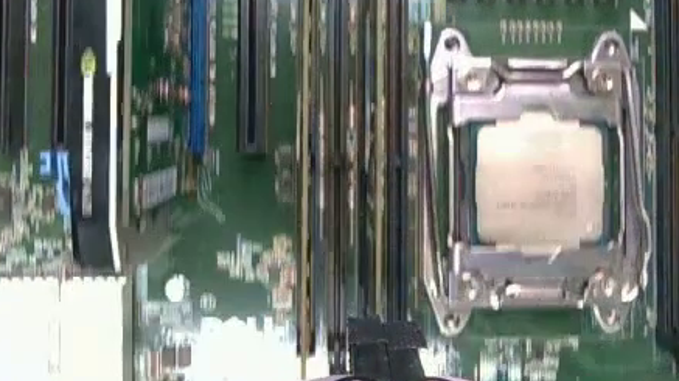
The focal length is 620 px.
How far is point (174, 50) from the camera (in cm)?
17.5
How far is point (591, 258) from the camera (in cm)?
20.6
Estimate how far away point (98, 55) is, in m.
0.139
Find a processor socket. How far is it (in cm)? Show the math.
Location: (530, 184)
Opposite edges: (536, 59), (536, 307)
Size in the image = 307 - 59 = 248 px
Real size ~ 8.3 cm
Depth = focal length * real size / size in the image = 620 * 8.3 / 248 = 20.8 cm
